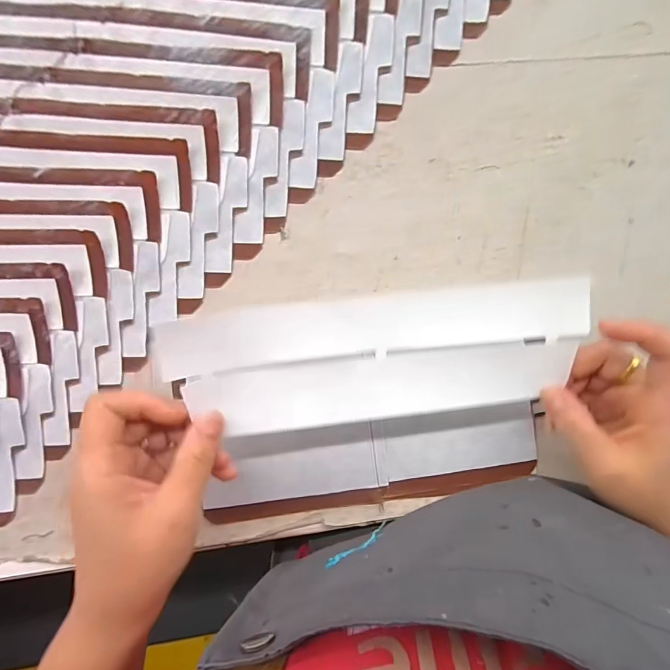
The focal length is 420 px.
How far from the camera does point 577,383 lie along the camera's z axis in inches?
9.36

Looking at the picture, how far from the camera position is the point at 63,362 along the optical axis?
286 millimetres

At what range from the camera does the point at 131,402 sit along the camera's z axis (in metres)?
0.213

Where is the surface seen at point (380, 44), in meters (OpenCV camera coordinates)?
(0.031, -0.185, 0.287)

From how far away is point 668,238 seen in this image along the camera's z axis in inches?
11.10

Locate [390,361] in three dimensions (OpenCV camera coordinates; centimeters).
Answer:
(3.3, 1.6, 23.8)

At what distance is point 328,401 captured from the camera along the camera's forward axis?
241 millimetres

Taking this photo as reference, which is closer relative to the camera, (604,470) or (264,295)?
(604,470)

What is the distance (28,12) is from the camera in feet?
0.940

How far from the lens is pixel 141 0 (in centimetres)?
28.3

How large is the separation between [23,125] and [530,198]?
321mm

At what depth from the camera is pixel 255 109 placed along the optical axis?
0.283 meters

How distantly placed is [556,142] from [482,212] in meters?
0.069

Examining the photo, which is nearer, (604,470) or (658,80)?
(604,470)

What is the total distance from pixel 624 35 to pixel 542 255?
0.517ft

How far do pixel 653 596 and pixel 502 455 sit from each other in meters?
0.134

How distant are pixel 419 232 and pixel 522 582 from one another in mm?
215

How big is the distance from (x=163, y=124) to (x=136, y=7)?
0.072 m

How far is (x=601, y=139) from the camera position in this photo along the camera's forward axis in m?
0.286

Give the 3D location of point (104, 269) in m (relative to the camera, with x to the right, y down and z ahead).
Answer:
(-0.143, -0.040, 0.284)
